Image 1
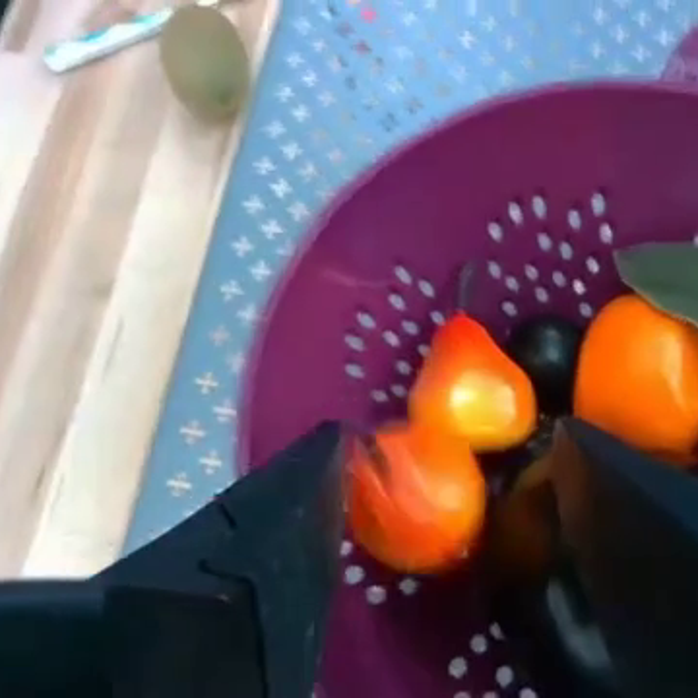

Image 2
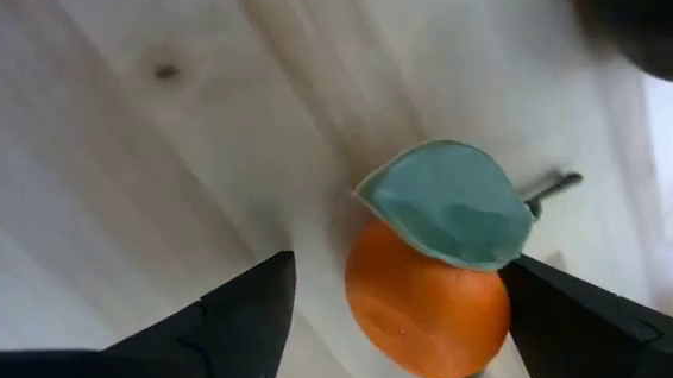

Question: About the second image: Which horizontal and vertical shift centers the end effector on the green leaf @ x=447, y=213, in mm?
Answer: That's 7 mm to the right and 25 mm up.

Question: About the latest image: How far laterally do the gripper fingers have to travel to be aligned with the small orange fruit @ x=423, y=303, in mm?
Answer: It comes to 2 mm to the right.

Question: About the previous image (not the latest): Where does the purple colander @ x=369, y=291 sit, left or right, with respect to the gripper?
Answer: Going by the photo, left.

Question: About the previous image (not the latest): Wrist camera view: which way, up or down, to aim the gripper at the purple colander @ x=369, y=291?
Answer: Move up in the image.

